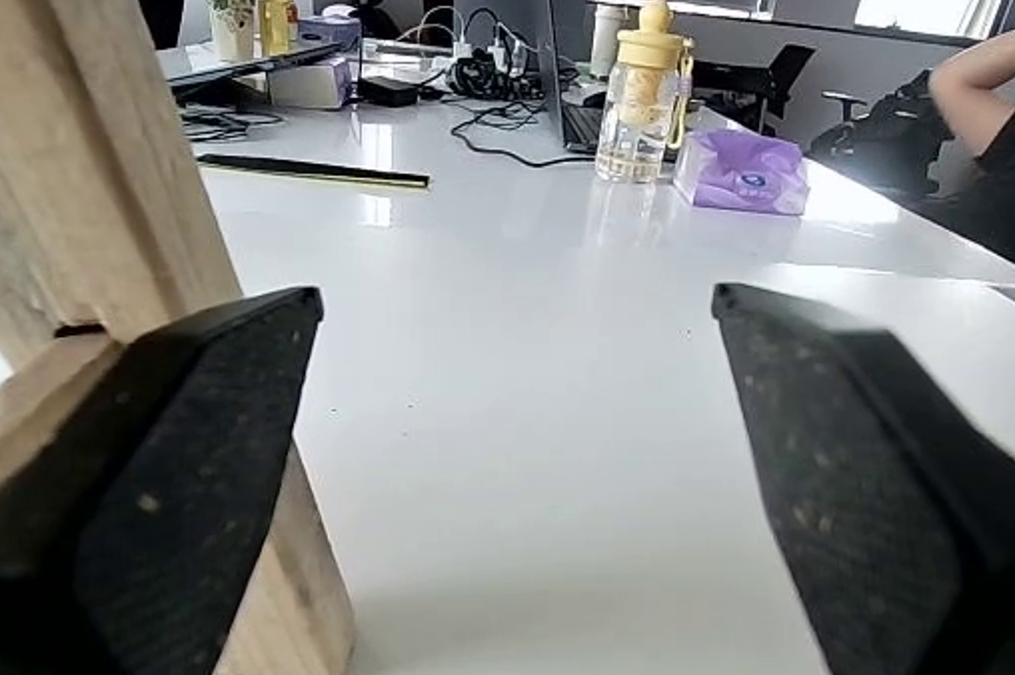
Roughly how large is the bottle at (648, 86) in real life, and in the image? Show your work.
True span: about 18.5 cm
Edges: (632, 180), (663, 3)
Apparent span = sqrt((663 - 632)^2 + (180 - 3)^2) = 180 px
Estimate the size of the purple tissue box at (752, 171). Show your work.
True span: about 13.0 cm
Edges: (677, 164), (804, 177)
Apparent span = sqrt((804 - 677)^2 + (177 - 164)^2) = 128 px
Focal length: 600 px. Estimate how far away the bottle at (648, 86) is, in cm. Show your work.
Depth = focal length * true span / apparent span = 600 * 18.5 / 180 = 61.7 cm
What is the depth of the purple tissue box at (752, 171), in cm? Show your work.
Depth = focal length * true span / apparent span = 600 * 13.0 / 128 = 60.9 cm
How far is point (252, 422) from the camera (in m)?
0.080
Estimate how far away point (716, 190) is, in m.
0.621
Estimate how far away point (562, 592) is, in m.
0.193
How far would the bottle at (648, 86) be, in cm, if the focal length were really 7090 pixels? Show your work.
Depth = focal length * true span / apparent span = 7090 * 18.5 / 180 = 728.7 cm
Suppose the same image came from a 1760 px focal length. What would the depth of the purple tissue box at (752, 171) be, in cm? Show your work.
Depth = focal length * true span / apparent span = 1760 * 13.0 / 128 = 178.8 cm
